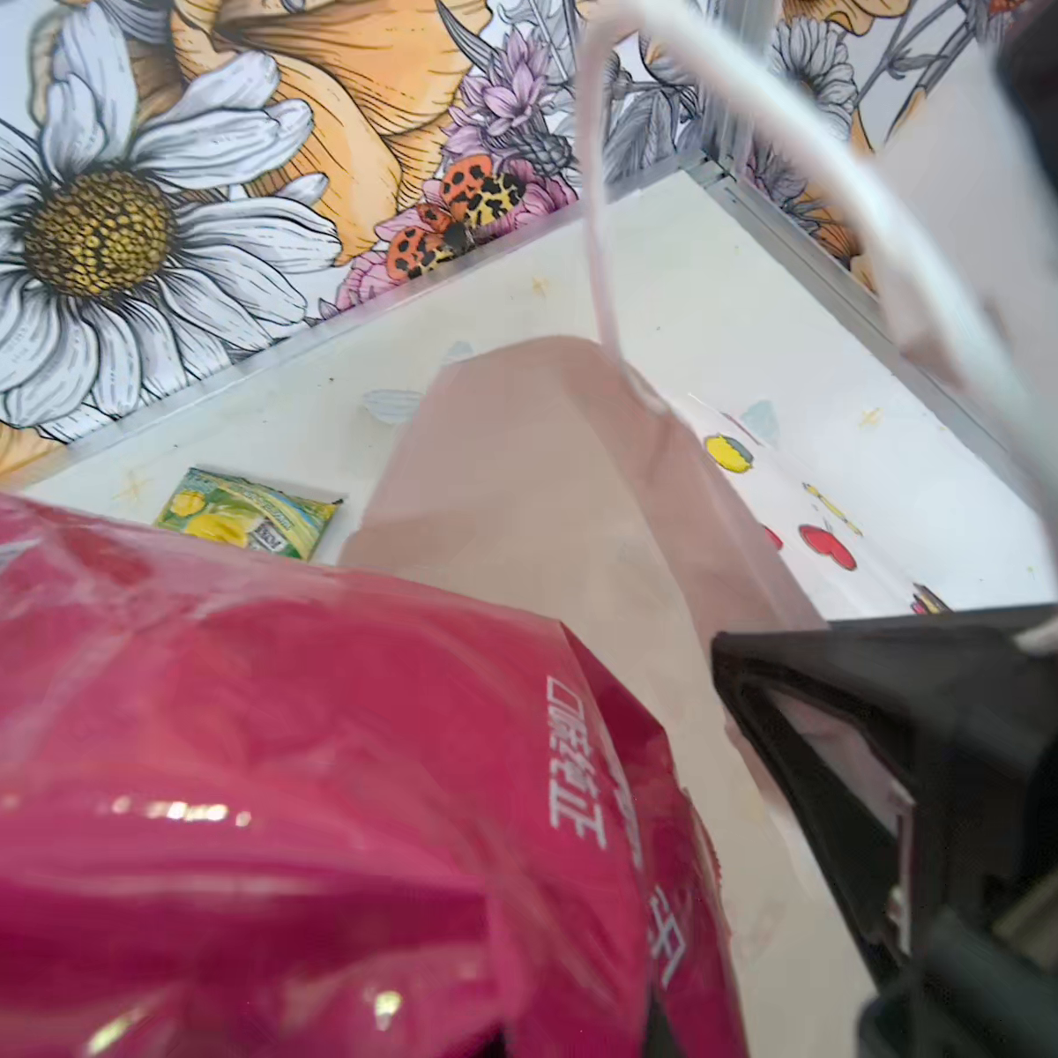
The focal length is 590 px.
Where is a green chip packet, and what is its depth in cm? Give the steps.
Pixel: (221, 509)
Edge pixels: (171, 497), (324, 531)
Size in the image = sqrt((324 - 171)**2 + (531 - 497)**2) = 157 px
Physical size ~ 12.2 cm
Depth = focal length * physical size / size in the image = 590 * 12.2 / 157 = 45.8 cm
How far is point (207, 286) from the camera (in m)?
0.492
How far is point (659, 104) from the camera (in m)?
0.600
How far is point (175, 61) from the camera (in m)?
0.378
